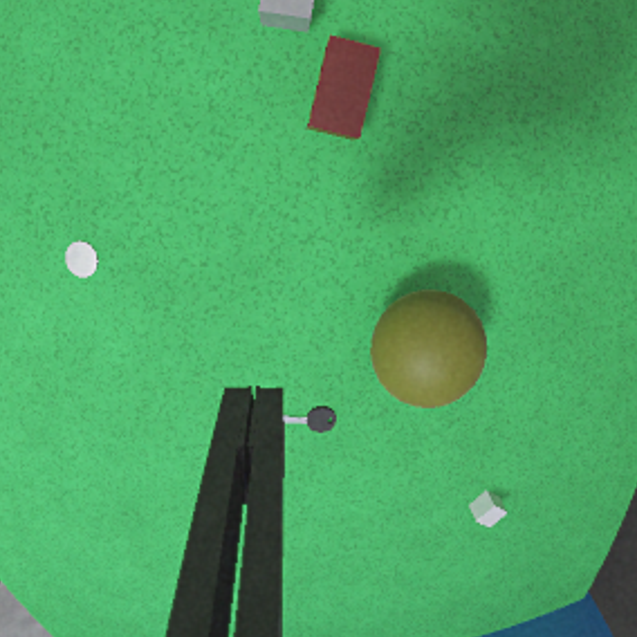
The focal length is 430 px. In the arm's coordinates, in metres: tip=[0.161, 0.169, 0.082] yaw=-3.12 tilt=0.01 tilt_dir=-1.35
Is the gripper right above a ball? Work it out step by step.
Ball: at (429, 348)
Spot straight below the gripper: (274, 270)
Gap right in the image ≈ 0.077 m
Gap up in the image ≈ -0.024 m
Image right, in the arm's axes = (cos(yaw), sin(yaw)) = (cos(-3.12), sin(-3.12)) = (-1.000, -0.022)
Image up, in the arm's axes = (-sin(yaw), cos(yaw)) = (0.022, -1.000)
Move = gap right * image right + gap up * image up = 0.077 * (-1.000, -0.022) + (-0.024) * (0.022, -1.000) = (-0.078, 0.022) m
Goal = tip + move = (0.161, 0.169) + (-0.078, 0.022) = (0.083, 0.191) m
Distance to move = sqrt((-0.078)^2 + 0.022^2) = 0.081 m
Lined up (within 0.02 m)? 0.081 >= 0.02, so no
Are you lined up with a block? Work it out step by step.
Block: at (344, 88)
Spot straight below the gripper: (274, 270)
Gap right in the image ≈ 0.038 m
Gap up in the image ≈ 0.101 m
Image right, in the arm's axes = (cos(yaw), sin(yaw)) = (cos(-3.12), sin(-3.12)) = (-1.000, -0.022)
Image up, in the arm's axes = (-sin(yaw), cos(yaw)) = (0.022, -1.000)
Move = gap right * image right + gap up * image up = 0.038 * (-1.000, -0.022) + 0.101 * (0.022, -1.000) = (-0.036, -0.102) m
Goal = tip + move = (0.161, 0.169) + (-0.036, -0.102) = (0.125, 0.067) m
Distance to move = sqrt((-0.036)^2 + (-0.102)^2) = 0.108 m
Lined up (within 0.02 m)? 0.108 >= 0.02, so no
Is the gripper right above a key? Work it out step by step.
Key: at (315, 418)
Spot straight below the gripper: (274, 270)
Gap right in the image ≈ 0.025 m
Gap up in the image ≈ -0.103 m
Image right, in the arm's axes = (cos(yaw), sin(yaw)) = (cos(-3.12), sin(-3.12)) = (-1.000, -0.022)
Image up, in the arm's axes = (-sin(yaw), cos(yaw)) = (0.022, -1.000)
Move = gap right * image right + gap up * image up = 0.025 * (-1.000, -0.022) + (-0.103) * (0.022, -1.000) = (-0.027, 0.102) m
Goal = tip + move = (0.161, 0.169) + (-0.027, 0.102) = (0.134, 0.271) m
Distance to move = sqrt((-0.027)^2 + 0.102^2) = 0.106 m
Lined up (within 0.02 m)? 0.106 >= 0.02, so no
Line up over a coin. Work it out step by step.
Coin: at (81, 259)
Spot straight below the gripper: (274, 270)
Gap right in the image ≈ -0.122 m
Gap up in the image ≈ 0.011 m
Image right, in the arm's axes = (cos(yaw), sin(yaw)) = (cos(-3.12), sin(-3.12)) = (-1.000, -0.022)
Image up, in the arm's axes = (-sin(yaw), cos(yaw)) = (0.022, -1.000)
Move = gap right * image right + gap up * image up = -0.122 * (-1.000, -0.022) + 0.011 * (0.022, -1.000) = (0.122, -0.008) m
Goal = tip + move = (0.161, 0.169) + (0.122, -0.008) = (0.283, 0.161) m
Distance to move = sqrt(0.122^2 + (-0.008)^2) = 0.122 m
Lined up before the move (within 0.02 m)? 0.122 >= 0.02, so no
